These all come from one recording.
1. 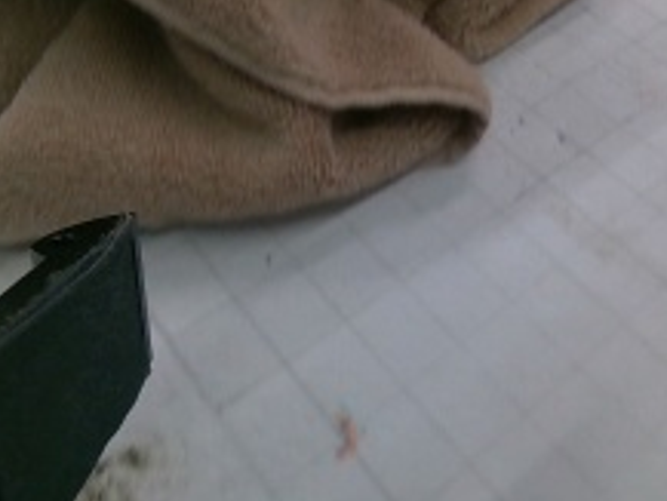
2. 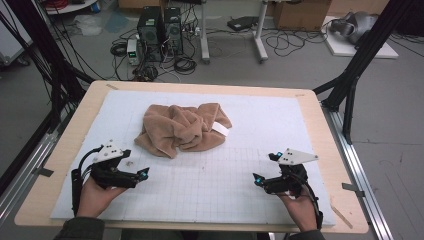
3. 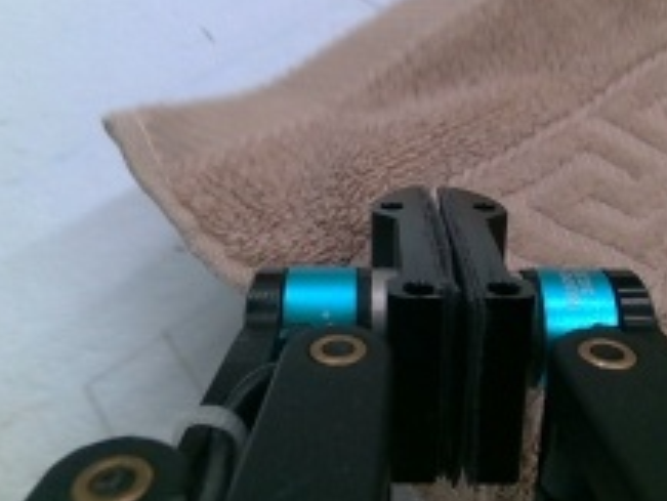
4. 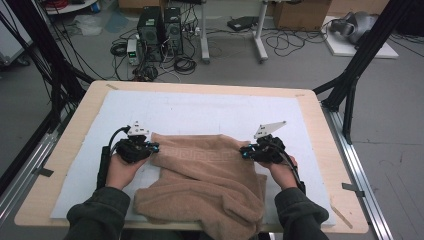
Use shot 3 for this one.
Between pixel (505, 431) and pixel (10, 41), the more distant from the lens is pixel (10, 41).
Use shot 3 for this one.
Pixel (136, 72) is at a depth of 18.2 centimeters.
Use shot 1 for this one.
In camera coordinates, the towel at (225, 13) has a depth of 15.1 centimeters.
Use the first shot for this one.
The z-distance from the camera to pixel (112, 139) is 17.0 centimeters.
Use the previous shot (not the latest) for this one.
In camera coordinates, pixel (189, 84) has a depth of 17.9 centimeters.
